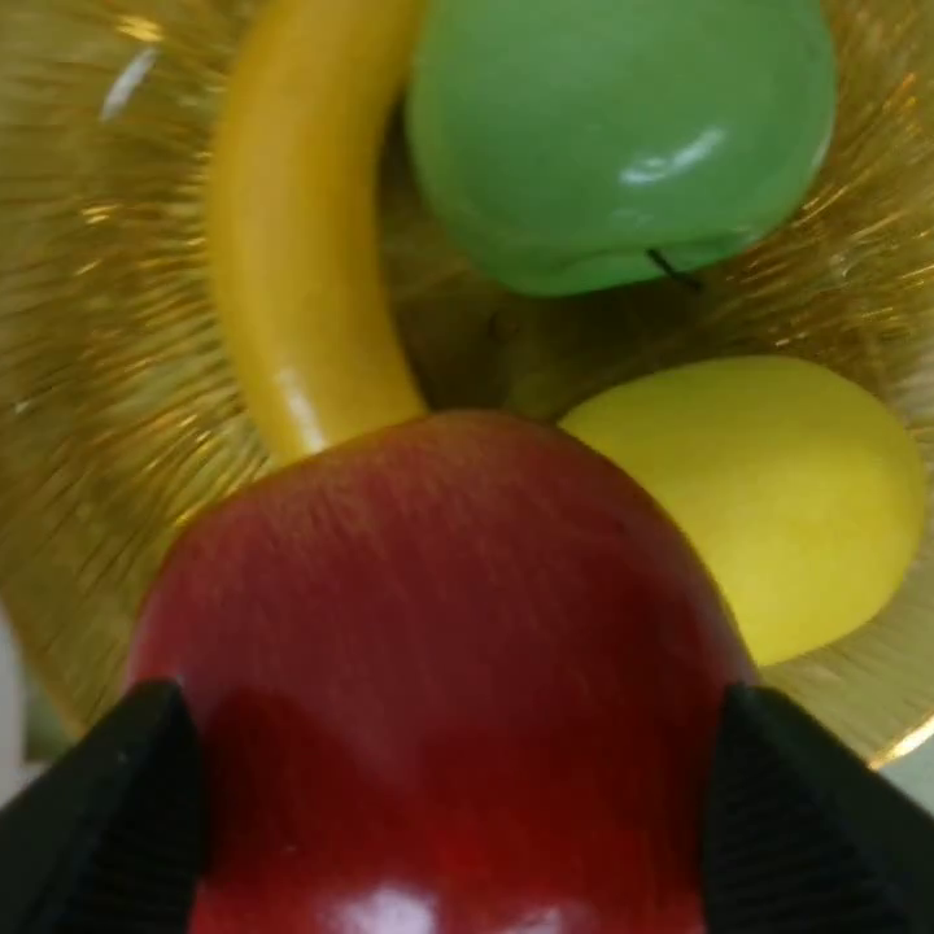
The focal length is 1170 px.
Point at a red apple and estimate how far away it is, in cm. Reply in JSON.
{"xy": [440, 633], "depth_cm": 11.3}
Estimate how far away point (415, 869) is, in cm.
10.5
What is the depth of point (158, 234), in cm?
24.4
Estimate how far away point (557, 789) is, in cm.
10.7
